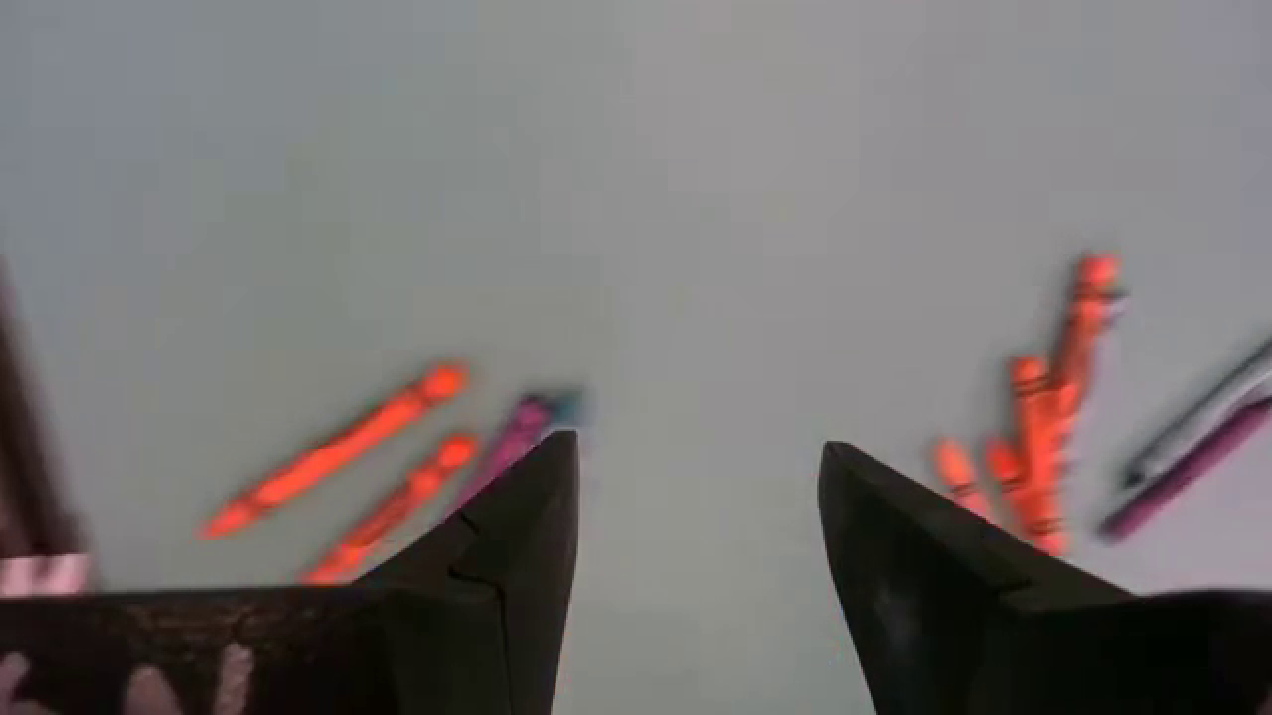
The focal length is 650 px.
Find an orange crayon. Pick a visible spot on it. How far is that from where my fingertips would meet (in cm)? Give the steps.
Where the fingertips would meet: at (704, 472), depth ≈ 10.9 cm
Orange crayon: at (408, 406), depth ≈ 18.8 cm
Ahead = object depth − fingertip depth = 18.8 − 10.9 = 7.9 cm
Right of the fingertips ≈ -7.9 cm
Down from the fingertips ≈ -0.6 cm
Straight-line distance = √(ahead² + right² + down²) = √(7.9² + (-7.9)² + (-0.6)²) = 11.2 cm
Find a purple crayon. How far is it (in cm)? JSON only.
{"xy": [1221, 443], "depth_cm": 25.7}
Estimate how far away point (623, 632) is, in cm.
22.5
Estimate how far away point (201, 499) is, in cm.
18.6
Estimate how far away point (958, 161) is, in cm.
20.1
